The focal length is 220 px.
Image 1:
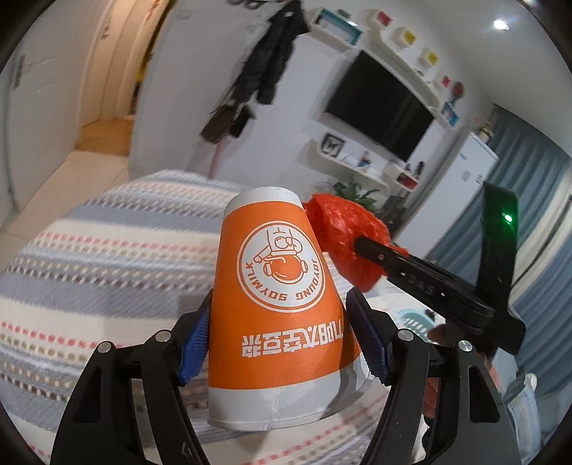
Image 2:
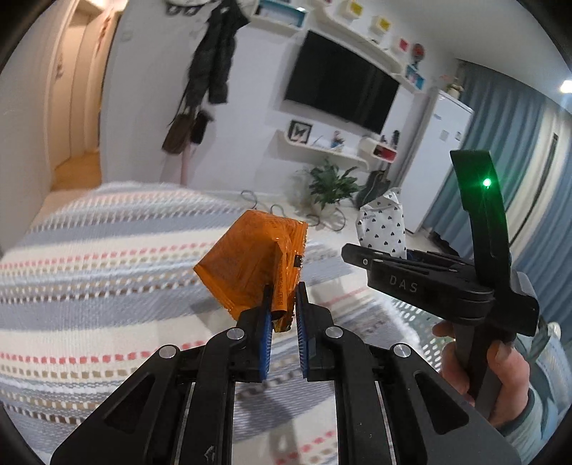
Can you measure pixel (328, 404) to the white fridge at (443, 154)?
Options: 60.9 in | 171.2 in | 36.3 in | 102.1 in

102.1 in

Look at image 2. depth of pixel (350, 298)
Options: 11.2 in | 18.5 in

11.2 in

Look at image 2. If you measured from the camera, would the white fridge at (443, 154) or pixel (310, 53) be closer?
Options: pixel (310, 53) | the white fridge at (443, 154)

pixel (310, 53)

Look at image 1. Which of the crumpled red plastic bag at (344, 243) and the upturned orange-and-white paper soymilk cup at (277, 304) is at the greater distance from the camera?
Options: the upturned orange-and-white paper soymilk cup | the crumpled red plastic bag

the crumpled red plastic bag

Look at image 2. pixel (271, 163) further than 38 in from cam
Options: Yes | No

Yes

